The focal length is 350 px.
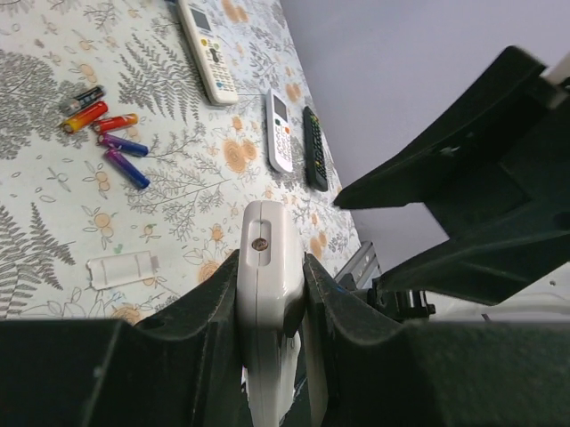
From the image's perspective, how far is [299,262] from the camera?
113mm

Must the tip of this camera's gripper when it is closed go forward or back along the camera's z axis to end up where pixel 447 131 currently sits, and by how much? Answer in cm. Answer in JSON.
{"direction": "forward", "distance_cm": 3.5}

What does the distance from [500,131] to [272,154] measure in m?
0.352

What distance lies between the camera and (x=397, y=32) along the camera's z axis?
0.706 metres

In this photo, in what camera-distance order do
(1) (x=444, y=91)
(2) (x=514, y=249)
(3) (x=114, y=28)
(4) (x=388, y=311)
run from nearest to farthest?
1. (2) (x=514, y=249)
2. (3) (x=114, y=28)
3. (4) (x=388, y=311)
4. (1) (x=444, y=91)

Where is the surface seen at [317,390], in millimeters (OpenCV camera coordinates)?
(9, 41, 82)

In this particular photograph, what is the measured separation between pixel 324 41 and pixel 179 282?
67.1cm

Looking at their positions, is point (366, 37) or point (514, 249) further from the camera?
point (366, 37)

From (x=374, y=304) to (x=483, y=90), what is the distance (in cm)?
39.9

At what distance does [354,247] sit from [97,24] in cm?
58.8

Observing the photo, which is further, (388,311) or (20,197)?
(388,311)

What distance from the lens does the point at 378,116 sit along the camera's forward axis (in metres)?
0.759

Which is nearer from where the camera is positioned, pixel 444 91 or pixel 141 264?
pixel 141 264

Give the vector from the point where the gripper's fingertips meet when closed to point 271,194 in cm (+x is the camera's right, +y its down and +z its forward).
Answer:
(-0.8, -5.0, 35.5)

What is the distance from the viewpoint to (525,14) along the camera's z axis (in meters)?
0.611

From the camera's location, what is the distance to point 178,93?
388mm

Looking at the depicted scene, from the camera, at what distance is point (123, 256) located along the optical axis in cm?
27.5

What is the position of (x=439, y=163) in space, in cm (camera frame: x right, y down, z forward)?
(9.0, -3.0, 19.4)

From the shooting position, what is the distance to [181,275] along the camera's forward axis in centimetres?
32.4

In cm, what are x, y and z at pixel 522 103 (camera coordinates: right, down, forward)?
(12.5, -5.8, 17.6)

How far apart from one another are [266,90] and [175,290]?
395mm

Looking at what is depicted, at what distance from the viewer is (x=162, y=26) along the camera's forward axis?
39.4 centimetres

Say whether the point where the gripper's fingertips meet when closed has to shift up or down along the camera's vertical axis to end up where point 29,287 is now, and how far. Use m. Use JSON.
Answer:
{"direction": "down", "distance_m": 0.027}

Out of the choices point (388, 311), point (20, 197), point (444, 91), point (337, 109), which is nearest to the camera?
point (20, 197)

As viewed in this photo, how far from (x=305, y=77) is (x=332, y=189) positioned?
285 millimetres

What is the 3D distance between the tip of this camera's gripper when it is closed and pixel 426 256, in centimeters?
7.1

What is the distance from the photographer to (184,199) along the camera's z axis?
1.160ft
